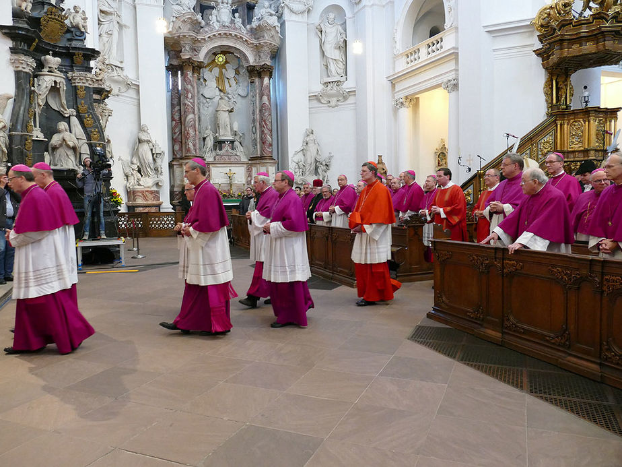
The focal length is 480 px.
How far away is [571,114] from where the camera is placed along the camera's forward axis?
12.2 meters

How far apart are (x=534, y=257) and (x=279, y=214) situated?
276 centimetres

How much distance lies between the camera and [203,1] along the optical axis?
21.2m

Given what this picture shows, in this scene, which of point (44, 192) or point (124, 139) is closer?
point (44, 192)

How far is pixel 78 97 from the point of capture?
36.8 feet

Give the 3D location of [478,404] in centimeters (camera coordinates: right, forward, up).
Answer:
(121, 346, -124)

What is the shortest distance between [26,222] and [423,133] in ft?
57.5

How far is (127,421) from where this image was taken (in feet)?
10.8

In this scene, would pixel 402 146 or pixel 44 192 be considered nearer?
pixel 44 192

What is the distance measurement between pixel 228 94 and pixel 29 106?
499 inches

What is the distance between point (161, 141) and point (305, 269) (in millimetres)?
14655

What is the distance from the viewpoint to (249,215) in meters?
6.43

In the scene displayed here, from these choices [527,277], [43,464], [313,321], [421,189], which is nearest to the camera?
[43,464]

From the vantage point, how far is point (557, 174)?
20.1ft

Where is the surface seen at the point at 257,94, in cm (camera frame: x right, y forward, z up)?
(-240, 2142, 623)

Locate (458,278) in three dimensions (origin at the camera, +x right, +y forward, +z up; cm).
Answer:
(166, 537, -51)

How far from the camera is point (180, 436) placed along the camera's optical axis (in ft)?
10.1

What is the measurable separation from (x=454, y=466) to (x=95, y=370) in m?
3.16

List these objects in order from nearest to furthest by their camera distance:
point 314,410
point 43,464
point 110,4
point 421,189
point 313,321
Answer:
point 43,464, point 314,410, point 313,321, point 421,189, point 110,4

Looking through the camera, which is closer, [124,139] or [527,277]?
[527,277]

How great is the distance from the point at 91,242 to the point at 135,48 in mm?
11445

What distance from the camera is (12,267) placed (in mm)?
8188

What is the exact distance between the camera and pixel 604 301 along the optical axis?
3.75 m
